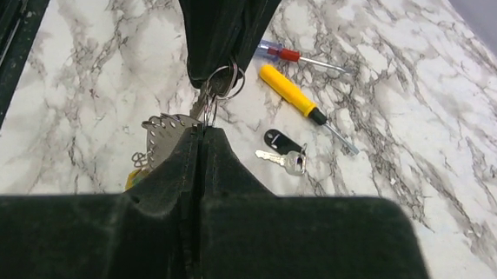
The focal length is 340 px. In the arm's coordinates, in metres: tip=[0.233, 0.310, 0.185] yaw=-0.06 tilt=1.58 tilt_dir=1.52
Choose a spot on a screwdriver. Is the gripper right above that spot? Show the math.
Screwdriver: pixel (275, 80)
Spot straight below the gripper: (166, 252)
Offset right in the picture ≈ 0.109 m
Offset up in the picture ≈ 0.196 m
Picture right, in the arm's axes = (cos(yaw), sin(yaw)) = (cos(-0.06), sin(-0.06)) = (0.998, -0.060)
Picture up, in the arm's axes = (-sin(yaw), cos(yaw)) = (0.060, 0.998)
Move = offset right · picture right + offset up · picture up = 0.109 · (0.998, -0.060) + 0.196 · (0.060, 0.998) = (0.121, 0.189) m
Target = tip + move = (0.233, 0.310) + (0.121, 0.189) = (0.354, 0.499) m
Distance to move = √(0.121² + 0.189²) = 0.224 m
Lined up (within 0.02 m)? 0.224 ≥ 0.02, so no
